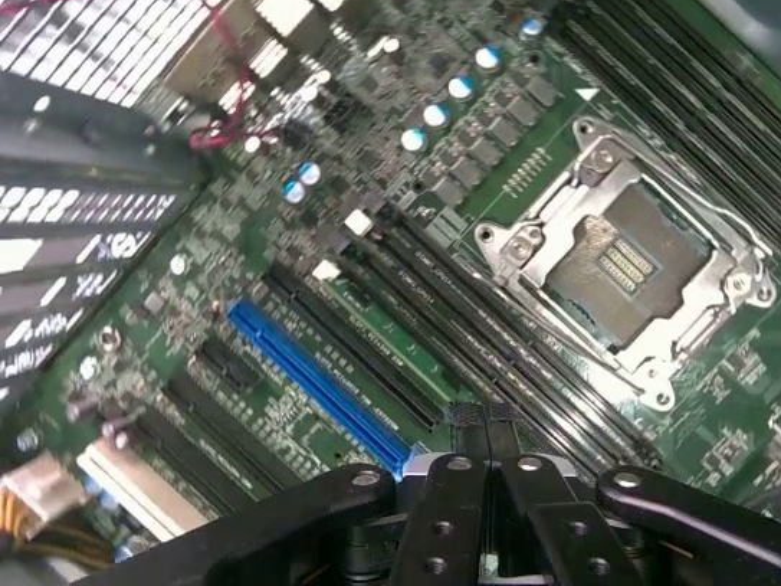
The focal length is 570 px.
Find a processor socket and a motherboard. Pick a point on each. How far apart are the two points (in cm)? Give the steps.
Processor socket: pixel (624, 262), depth: about 21.8 cm
Motherboard: pixel (519, 183), depth: about 22.0 cm
Gap across the image: about 5.1 cm
Depth gap = 22.0 - 21.8 = 0.2 cm
Straight-line distance = sqrt(gap across the image^2 + depth gap^2) = sqrt(5.1^2 + 0.2^2) = 5.1 cm
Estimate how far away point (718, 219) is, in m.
0.216
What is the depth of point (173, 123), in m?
0.202
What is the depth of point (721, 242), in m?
0.216
